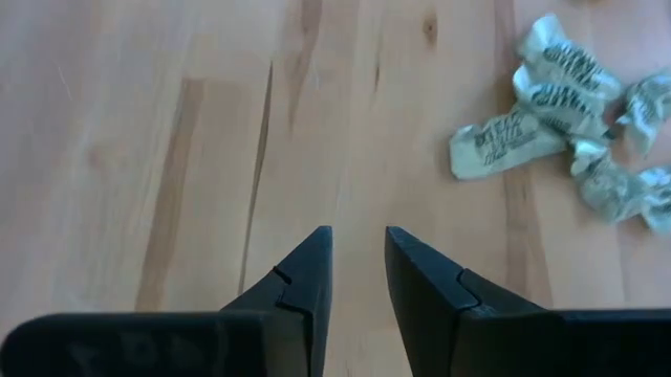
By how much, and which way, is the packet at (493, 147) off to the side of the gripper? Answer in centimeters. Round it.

7 cm right

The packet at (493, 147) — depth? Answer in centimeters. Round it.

16 cm

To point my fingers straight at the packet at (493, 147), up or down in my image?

up

